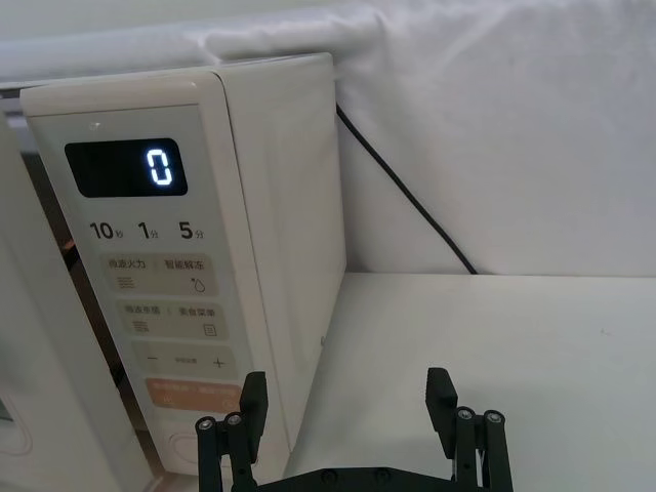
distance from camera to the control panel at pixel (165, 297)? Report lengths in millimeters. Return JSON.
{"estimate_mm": 199}

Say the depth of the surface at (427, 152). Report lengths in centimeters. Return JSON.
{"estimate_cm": 43.7}

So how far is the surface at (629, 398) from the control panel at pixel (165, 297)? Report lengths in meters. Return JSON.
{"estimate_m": 0.352}

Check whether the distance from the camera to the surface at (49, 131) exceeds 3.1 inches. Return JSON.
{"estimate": true}

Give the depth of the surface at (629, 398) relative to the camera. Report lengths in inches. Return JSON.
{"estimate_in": 12.4}

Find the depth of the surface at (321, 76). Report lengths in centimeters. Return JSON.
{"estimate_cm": 34.9}

